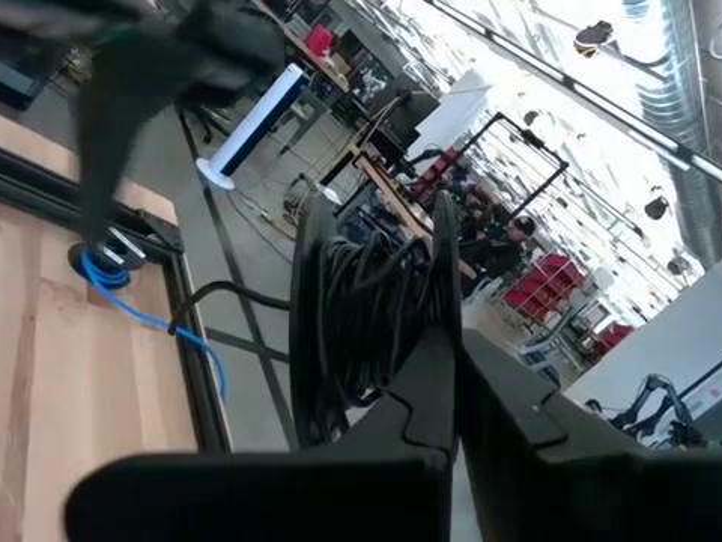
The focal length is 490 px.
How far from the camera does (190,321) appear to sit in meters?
0.587

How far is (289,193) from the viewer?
4141mm

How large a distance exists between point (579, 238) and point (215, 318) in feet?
12.267

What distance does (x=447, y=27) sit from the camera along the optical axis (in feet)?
15.148

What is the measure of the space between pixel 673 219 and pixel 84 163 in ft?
16.848

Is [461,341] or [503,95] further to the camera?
[503,95]

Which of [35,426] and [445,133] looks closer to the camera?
[35,426]

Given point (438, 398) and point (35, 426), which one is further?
point (35, 426)

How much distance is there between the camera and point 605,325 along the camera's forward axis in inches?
175.85

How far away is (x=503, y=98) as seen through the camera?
14.881 feet

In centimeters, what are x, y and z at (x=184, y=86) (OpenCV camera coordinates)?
(-6.8, -7.2, 19.5)

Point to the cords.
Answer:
(360,307)

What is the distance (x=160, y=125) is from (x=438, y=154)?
1932 millimetres

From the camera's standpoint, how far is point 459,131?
3573 millimetres

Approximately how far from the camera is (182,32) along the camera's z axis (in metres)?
0.188

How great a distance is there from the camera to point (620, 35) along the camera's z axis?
324.9 cm

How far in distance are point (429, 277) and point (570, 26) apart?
15.003ft

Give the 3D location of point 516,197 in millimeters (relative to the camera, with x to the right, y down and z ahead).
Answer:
(1154, -539, 3503)
